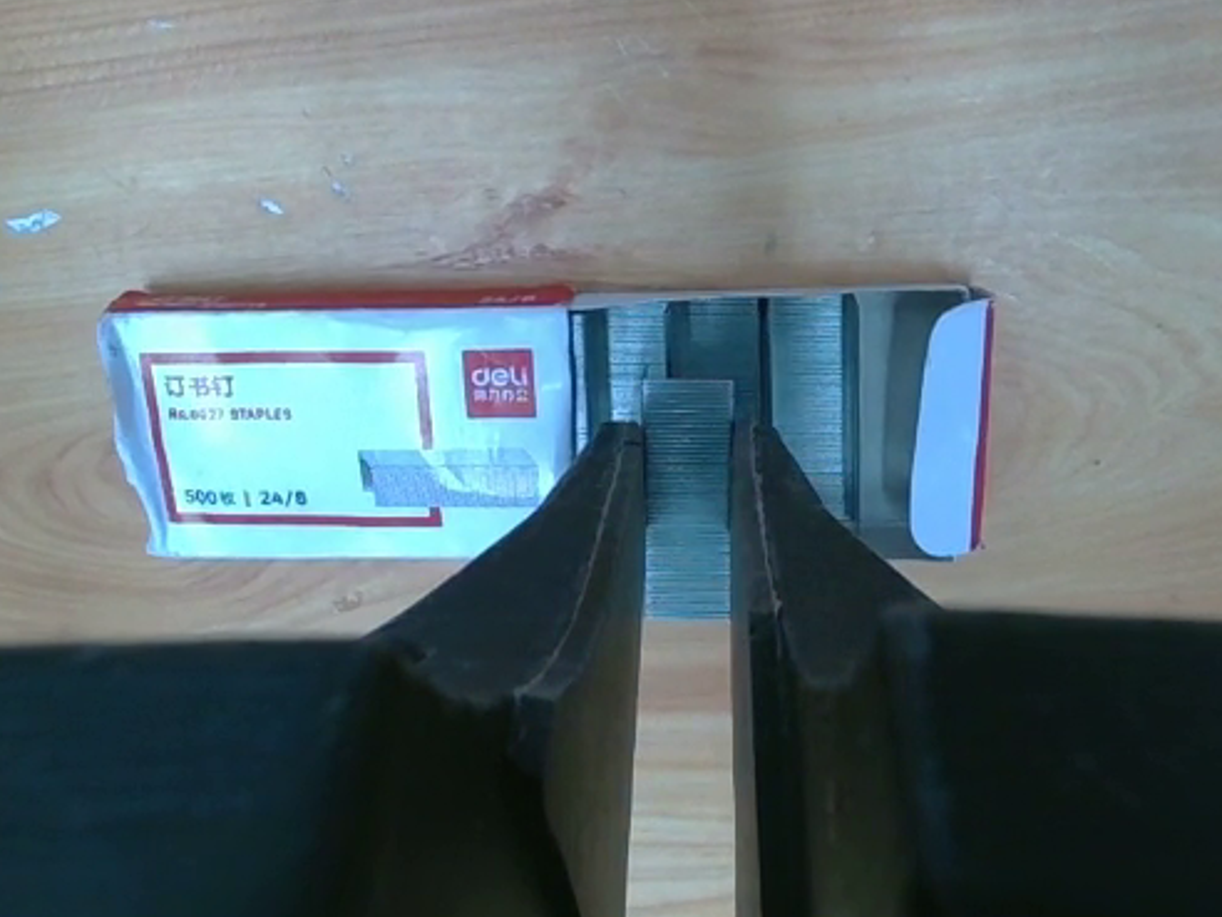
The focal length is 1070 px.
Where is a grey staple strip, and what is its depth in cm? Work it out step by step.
Location: (689, 406)
Endpoints: (687, 381), (687, 617)
Size in the image = 617 - 381 = 236 px
Real size ≈ 3.3 cm
Depth = focal length * real size / size in the image = 1070 * 3.3 / 236 = 15.0 cm
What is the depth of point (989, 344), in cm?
15.4
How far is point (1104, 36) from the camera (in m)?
0.143
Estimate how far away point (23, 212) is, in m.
0.161
